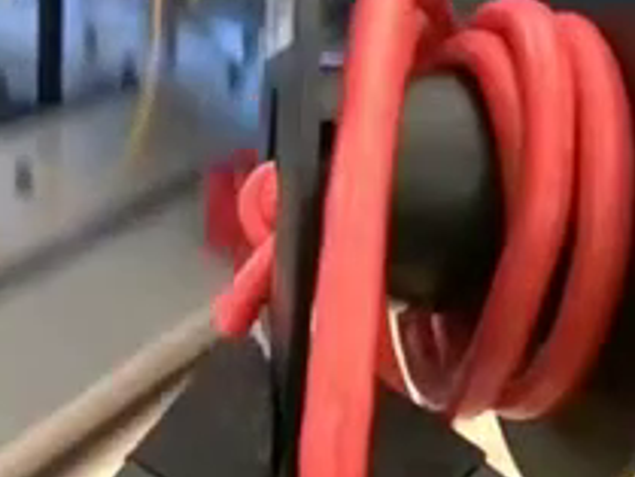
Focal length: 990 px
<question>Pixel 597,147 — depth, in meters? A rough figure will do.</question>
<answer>0.11</answer>
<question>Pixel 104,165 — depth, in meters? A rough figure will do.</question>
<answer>2.90</answer>
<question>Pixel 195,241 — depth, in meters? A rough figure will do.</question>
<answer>2.56</answer>
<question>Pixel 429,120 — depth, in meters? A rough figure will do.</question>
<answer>0.11</answer>
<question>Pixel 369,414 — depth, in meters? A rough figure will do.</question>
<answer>0.08</answer>
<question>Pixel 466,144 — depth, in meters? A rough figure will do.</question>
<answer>0.11</answer>
